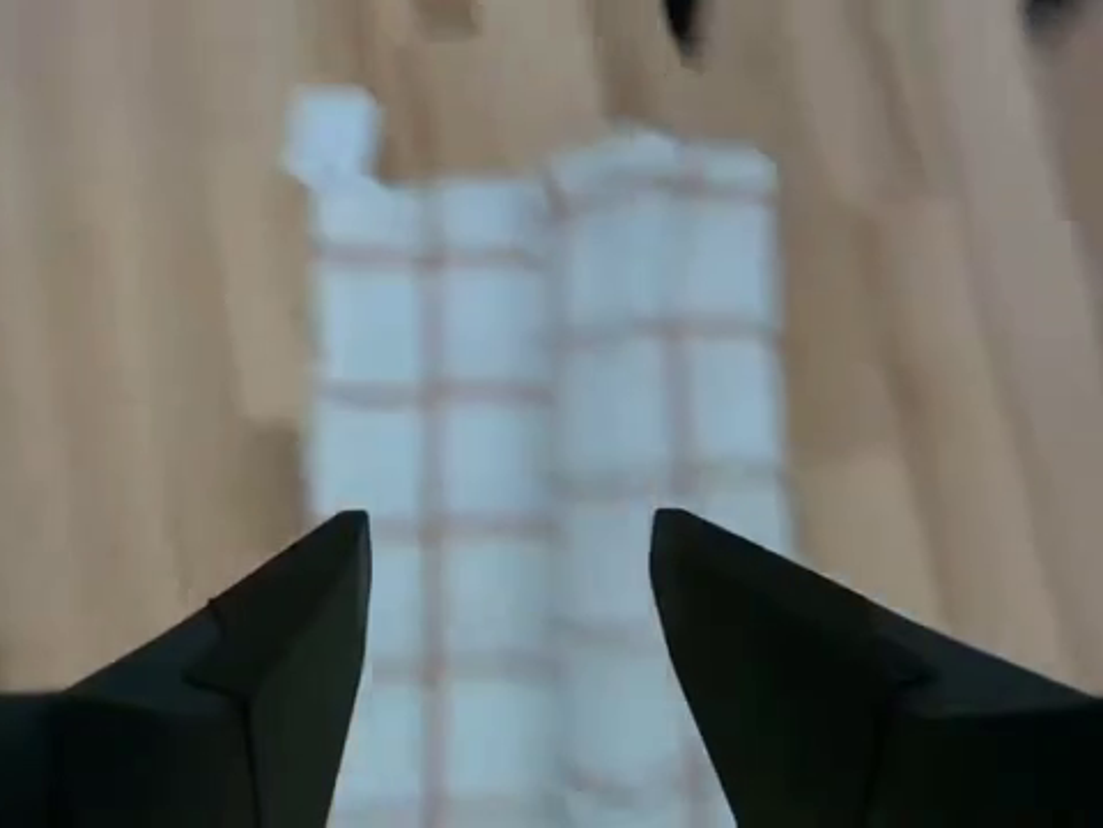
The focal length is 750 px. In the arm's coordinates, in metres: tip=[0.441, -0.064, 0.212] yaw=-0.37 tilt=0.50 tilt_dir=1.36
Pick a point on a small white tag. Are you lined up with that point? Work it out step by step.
Small white tag: at (325, 134)
Going straight down, the gripper lands at: (523, 540)
Offset right in the picture ≈ -0.083 m
Offset up in the picture ≈ 0.175 m
Picture right, in the arm's axes = (cos(yaw), sin(yaw)) = (cos(-0.37), sin(-0.37)) = (0.932, -0.362)
Picture up, in the arm's axes = (-sin(yaw), cos(yaw)) = (0.362, 0.932)
Move = offset right × picture right + offset up × picture up = -0.083 × (0.932, -0.362) + 0.175 × (0.362, 0.932) = (-0.014, 0.193) m
Target = tip + move = (0.441, -0.064) + (-0.014, 0.193) = (0.427, 0.129) m
Length of the move = √((-0.014)² + 0.193²) = 0.194 m
Lined up (within 0.02 m)? 0.194 ≥ 0.02, so no
